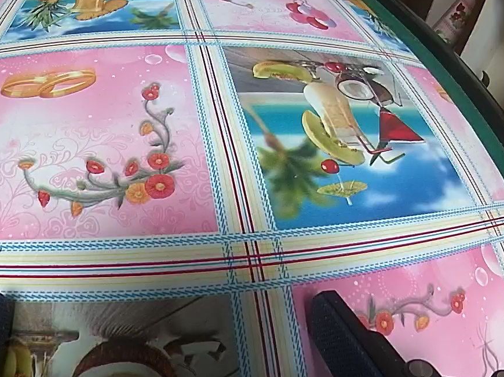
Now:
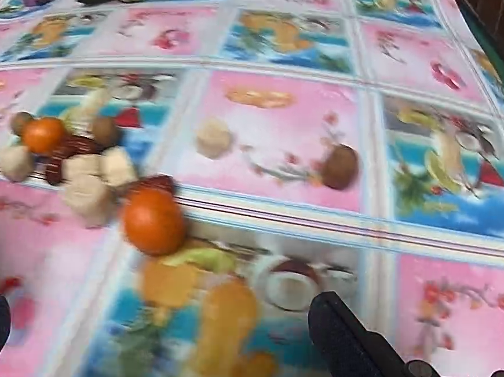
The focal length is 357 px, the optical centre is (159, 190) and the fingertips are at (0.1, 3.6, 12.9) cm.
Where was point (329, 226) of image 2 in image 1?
[166, 268]
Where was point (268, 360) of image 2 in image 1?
out of view
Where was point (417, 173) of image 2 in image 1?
[294, 147]
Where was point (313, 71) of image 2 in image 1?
[124, 34]
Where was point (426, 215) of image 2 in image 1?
[322, 208]
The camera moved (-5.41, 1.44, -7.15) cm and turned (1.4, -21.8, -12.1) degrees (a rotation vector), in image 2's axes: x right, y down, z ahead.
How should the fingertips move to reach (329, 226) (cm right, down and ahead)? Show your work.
Match in image 1: (166, 268)
Lens distortion: large, but it has little effect on this depth
With the camera's turn undone = (166, 268) rotated by (-1.4, 21.8, 12.1) degrees = (290, 298)
Parallax in y = 298 - 226 = 72 px
Pixels from centre = 298 - 190 = 108 px
Depth = (focal length * move down - pixels from centre * move ahead) / parallax = (357 * 1.44 - 108 * (-7.15)) / 72 = (514.08 - (-772.2)) / 72 = 1286.28 / 72 = 17.9 cm
Right of the camera ≈ 9.3 cm
Down from the camera ≈ 2.0 cm
Offset = (right, down, depth) - fingertips = (9.3, 2.0, 17.9) - (0.1, 3.6, 12.9) = (9.2, -1.6, 5.0) cm
Is that point where the fingertips would close? no
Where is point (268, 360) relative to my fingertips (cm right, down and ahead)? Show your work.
Match in image 1: out of view, so can't triangulate
Depth ≈ 14.5 cm
Right of the camera ≈ 5.0 cm
Down from the camera ≈ 7.8 cm
Offset = (right, down, depth) - fingertips = (5.0, 7.8, 14.5) - (0.1, 3.6, 12.9) = (4.9, 4.2, 1.6) cm
Is that point where the fingertips would close? no
